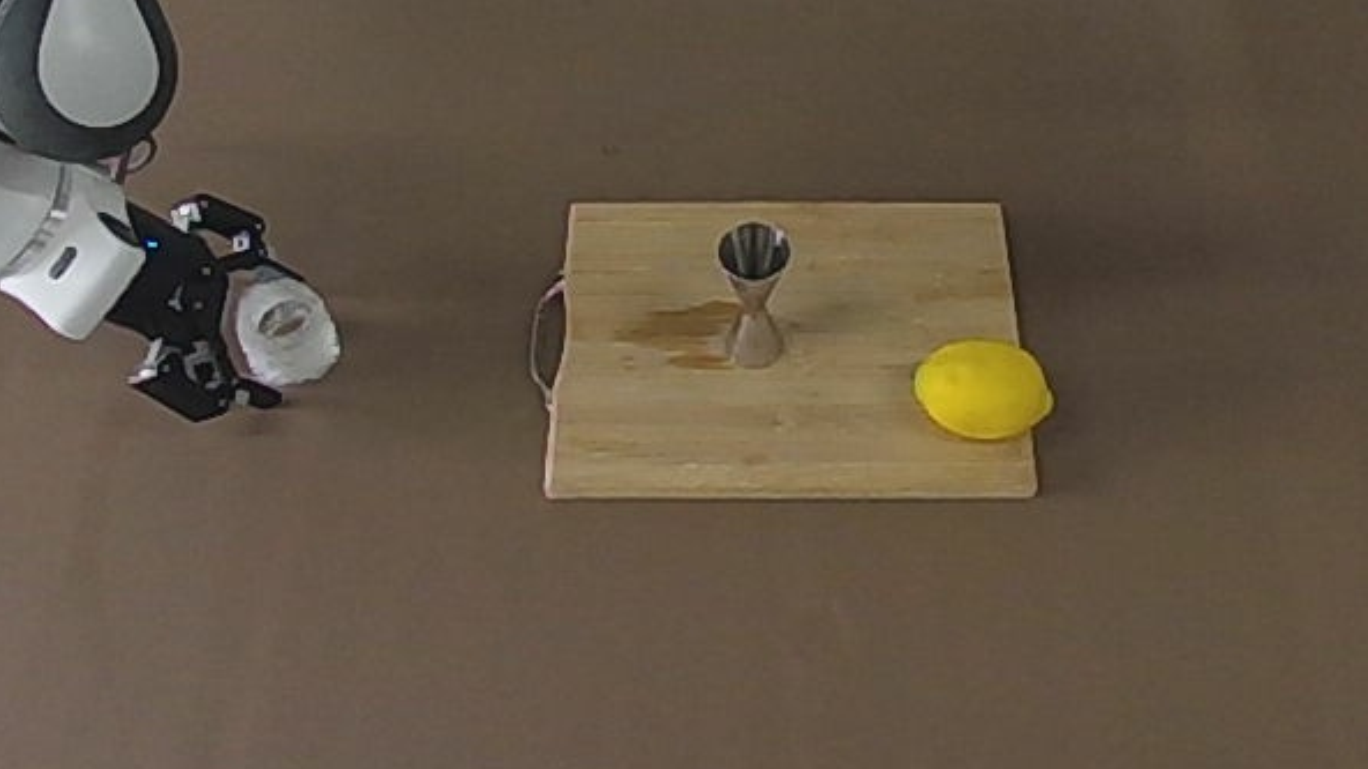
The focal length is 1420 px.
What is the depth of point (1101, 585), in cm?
92.3
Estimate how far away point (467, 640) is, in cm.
89.7
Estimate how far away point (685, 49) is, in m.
1.202
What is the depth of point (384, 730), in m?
0.861
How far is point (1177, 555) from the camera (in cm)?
93.8
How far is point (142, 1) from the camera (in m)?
0.767
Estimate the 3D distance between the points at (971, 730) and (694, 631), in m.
0.182
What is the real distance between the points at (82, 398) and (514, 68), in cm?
41.6
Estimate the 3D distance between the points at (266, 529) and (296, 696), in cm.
11.8
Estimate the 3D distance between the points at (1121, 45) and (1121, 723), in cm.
58.2
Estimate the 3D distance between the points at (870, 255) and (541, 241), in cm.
24.9
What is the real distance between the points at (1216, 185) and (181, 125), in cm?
82.8
